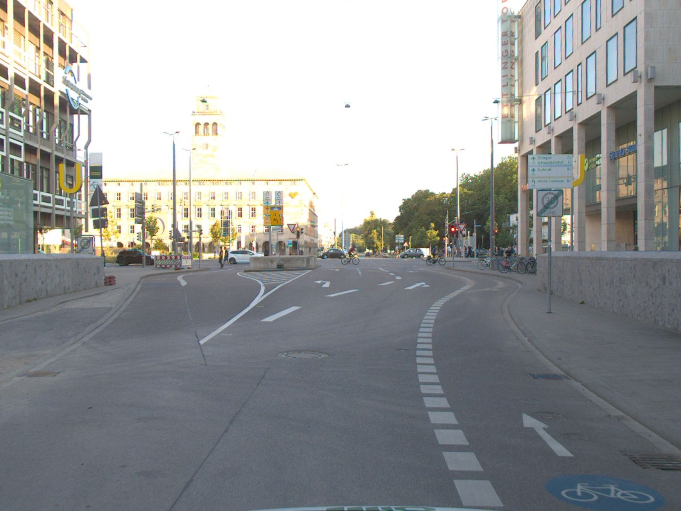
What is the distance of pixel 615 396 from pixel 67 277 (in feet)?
59.1

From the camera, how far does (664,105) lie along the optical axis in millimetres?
38726

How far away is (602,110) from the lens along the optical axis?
4015 centimetres

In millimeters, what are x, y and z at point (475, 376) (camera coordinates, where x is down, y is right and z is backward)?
(1474, 1724, -8781)

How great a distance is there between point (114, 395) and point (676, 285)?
401 inches

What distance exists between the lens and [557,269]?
20.3 m

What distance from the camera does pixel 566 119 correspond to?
46581mm

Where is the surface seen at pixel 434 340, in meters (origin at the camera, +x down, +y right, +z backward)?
(1.43, 1.66, -12.08)

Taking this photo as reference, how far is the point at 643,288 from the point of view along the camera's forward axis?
46.7 feet

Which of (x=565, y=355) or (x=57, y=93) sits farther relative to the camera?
(x=57, y=93)

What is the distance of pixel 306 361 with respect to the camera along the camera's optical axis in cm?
981

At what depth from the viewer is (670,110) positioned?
38.4 m

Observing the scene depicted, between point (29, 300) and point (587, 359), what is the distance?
48.8 ft

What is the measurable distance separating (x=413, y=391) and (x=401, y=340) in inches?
168

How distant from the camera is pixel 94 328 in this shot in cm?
1432

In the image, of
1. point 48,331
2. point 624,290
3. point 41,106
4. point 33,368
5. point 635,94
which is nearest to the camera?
point 33,368

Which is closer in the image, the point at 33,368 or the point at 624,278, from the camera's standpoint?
the point at 33,368

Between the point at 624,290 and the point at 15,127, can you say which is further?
the point at 15,127

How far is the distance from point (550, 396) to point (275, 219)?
122 ft

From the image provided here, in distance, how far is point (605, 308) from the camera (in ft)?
53.7

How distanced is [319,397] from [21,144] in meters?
41.5

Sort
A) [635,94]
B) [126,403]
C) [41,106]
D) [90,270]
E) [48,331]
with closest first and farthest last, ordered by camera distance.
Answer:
[126,403]
[48,331]
[90,270]
[635,94]
[41,106]

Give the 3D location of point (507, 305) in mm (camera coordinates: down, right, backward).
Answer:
(1279, 4533, -18577)
